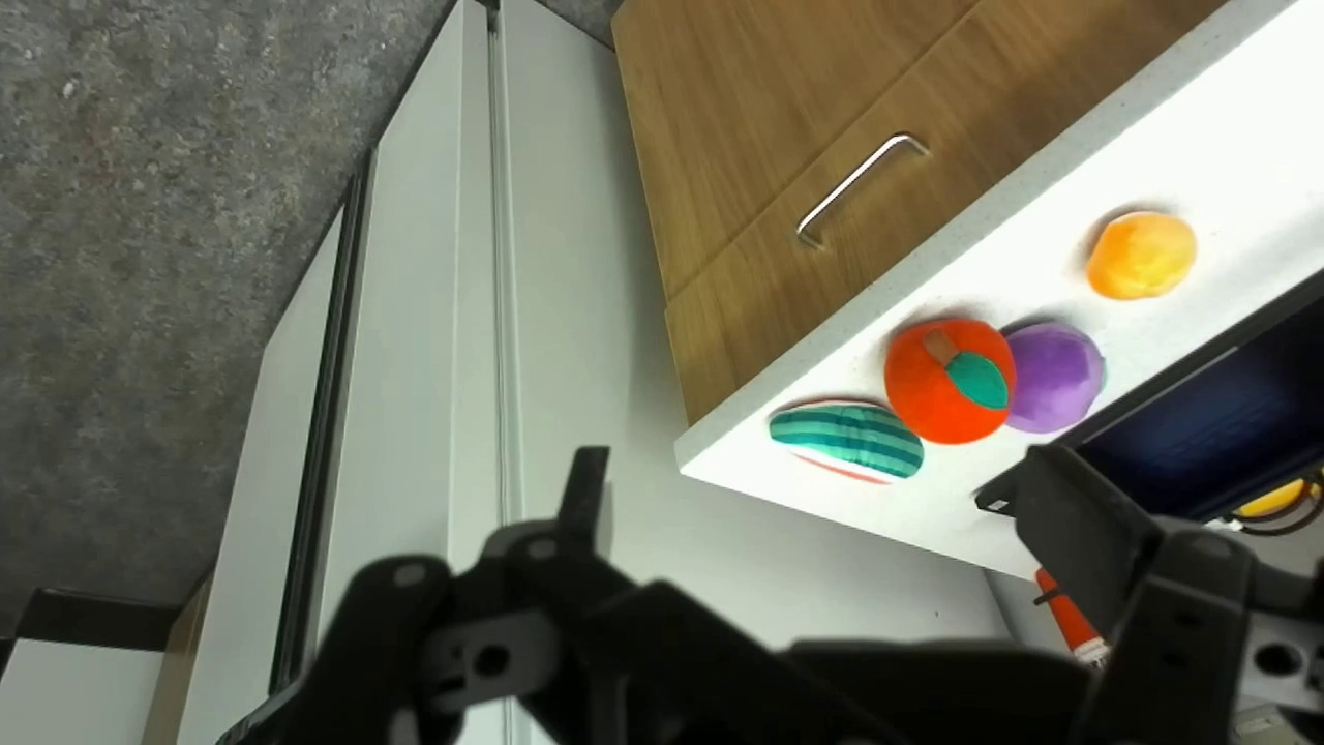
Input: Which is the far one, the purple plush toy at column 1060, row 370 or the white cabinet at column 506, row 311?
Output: The white cabinet.
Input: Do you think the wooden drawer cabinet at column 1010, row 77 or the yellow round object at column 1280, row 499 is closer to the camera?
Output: The wooden drawer cabinet.
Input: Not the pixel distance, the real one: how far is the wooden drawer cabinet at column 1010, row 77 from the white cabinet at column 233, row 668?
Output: 95.1cm.
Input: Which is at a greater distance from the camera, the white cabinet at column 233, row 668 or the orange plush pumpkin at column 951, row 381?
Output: The white cabinet.
